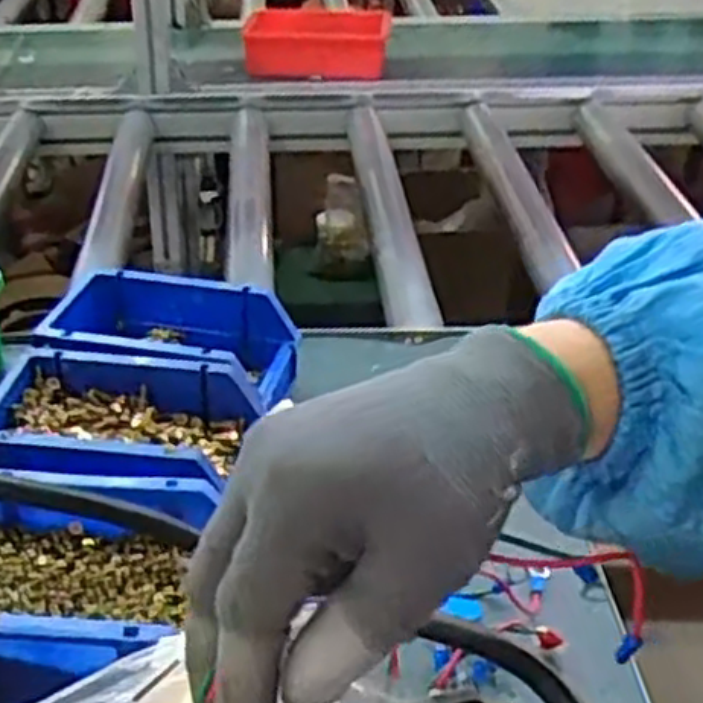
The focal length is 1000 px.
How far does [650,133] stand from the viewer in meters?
1.445

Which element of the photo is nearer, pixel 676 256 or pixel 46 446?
pixel 676 256

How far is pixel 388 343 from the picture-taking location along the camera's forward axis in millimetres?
789

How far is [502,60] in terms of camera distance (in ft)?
4.867

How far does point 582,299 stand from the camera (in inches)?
13.67

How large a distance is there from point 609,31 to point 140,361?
1.270 metres

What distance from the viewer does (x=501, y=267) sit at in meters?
2.027

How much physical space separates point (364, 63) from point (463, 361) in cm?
117.1

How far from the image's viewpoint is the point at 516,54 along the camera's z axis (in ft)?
4.929

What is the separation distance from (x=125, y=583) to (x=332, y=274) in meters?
1.898

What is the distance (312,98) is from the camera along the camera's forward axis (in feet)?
4.413

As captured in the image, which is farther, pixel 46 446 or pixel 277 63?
pixel 277 63

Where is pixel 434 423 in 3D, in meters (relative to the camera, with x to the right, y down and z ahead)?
(0.024, 0.022, 0.298)

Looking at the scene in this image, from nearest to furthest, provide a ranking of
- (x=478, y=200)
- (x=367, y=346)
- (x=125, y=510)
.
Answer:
(x=125, y=510)
(x=367, y=346)
(x=478, y=200)

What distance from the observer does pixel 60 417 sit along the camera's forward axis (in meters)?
0.606

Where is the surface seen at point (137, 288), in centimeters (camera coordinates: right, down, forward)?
(-15.5, -4.5, 71.9)

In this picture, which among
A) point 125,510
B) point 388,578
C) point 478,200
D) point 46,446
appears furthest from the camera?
point 478,200

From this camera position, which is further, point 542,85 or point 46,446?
point 542,85

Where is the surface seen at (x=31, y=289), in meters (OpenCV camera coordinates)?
(-0.638, -0.123, 1.963)

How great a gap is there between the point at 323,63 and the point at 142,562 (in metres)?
0.999

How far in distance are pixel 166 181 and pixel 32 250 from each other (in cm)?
98.9

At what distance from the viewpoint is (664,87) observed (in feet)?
4.647

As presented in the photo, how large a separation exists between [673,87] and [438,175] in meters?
0.826
